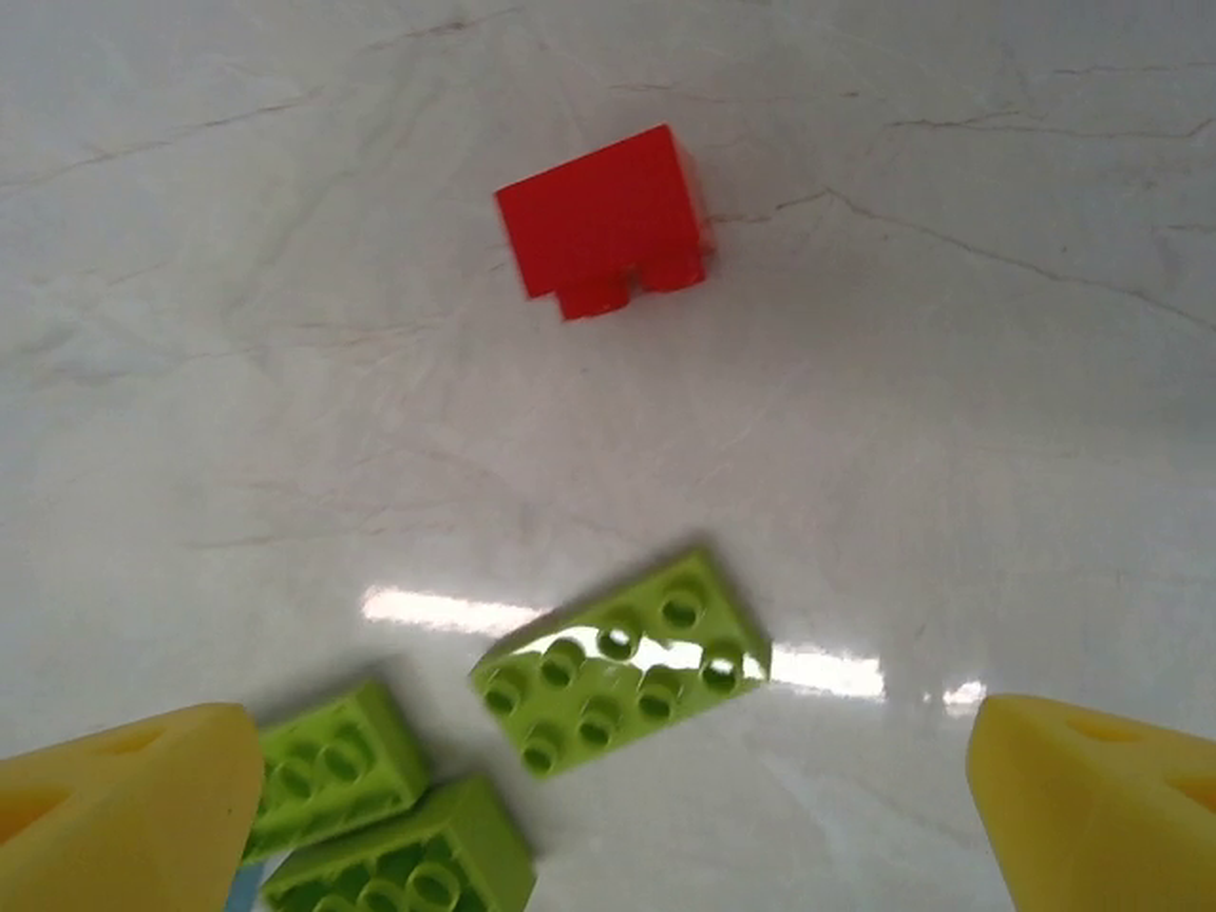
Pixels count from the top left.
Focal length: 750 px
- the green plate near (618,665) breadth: 3.3 cm
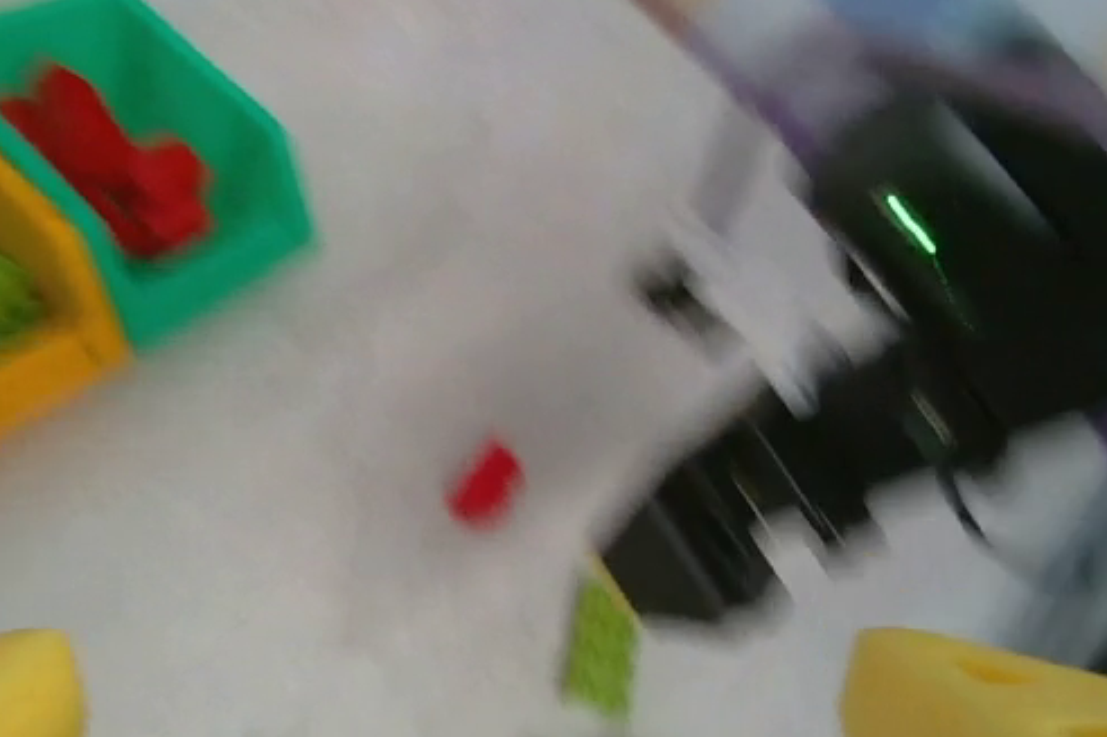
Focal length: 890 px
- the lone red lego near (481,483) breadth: 3.0 cm
